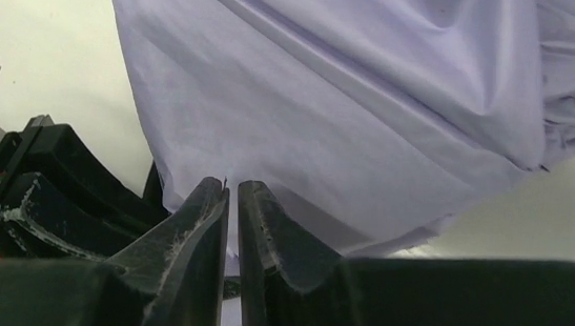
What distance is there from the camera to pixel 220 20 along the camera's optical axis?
0.139 metres

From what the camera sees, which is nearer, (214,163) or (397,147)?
(397,147)

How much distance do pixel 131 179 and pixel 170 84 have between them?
178 millimetres

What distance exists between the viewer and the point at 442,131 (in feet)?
0.428

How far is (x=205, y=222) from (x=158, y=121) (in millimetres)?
72

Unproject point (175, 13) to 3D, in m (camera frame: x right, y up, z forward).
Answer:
(-0.037, 0.049, 0.143)

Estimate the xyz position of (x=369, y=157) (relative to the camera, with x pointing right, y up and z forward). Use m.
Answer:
(0.024, 0.002, 0.140)

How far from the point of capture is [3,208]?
0.526 ft

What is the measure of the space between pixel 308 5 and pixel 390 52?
27mm

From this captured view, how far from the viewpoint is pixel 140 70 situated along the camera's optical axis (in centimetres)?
15.6

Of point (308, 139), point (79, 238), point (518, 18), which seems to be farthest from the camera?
point (79, 238)

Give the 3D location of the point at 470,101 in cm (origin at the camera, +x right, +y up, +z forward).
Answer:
(4.8, 1.7, 12.6)

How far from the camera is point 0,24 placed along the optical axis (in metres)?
0.377

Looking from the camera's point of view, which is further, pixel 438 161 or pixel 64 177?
pixel 64 177

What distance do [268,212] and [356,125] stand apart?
0.140ft

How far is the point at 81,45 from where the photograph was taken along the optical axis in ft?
1.082

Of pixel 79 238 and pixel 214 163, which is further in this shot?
pixel 79 238

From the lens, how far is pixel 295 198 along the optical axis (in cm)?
14.9

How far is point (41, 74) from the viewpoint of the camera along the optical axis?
1.158 ft

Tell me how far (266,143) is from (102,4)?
241 mm

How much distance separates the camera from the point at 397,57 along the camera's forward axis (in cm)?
12.6

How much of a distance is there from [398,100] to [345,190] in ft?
0.111

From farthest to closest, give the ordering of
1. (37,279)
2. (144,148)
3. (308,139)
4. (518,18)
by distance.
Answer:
1. (144,148)
2. (308,139)
3. (518,18)
4. (37,279)
